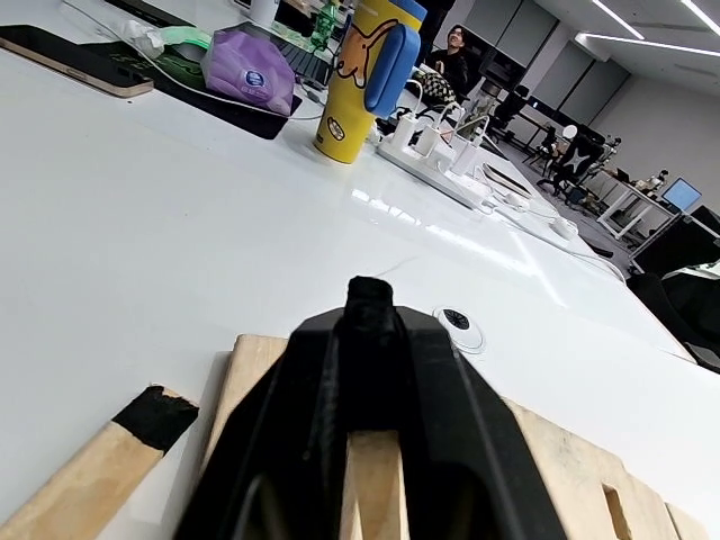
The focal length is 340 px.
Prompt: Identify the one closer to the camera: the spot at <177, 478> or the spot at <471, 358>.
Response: the spot at <177, 478>

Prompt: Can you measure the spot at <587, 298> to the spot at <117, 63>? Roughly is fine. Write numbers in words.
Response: seventy-four centimetres

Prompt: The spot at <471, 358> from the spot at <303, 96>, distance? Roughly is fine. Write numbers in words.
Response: sixty-five centimetres

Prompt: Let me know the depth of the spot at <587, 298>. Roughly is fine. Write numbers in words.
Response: fifty-six centimetres

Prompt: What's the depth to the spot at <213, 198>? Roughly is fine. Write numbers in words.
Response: thirty centimetres

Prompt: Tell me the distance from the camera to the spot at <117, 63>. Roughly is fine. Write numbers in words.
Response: forty-one centimetres

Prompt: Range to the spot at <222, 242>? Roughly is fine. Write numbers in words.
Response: twenty-seven centimetres

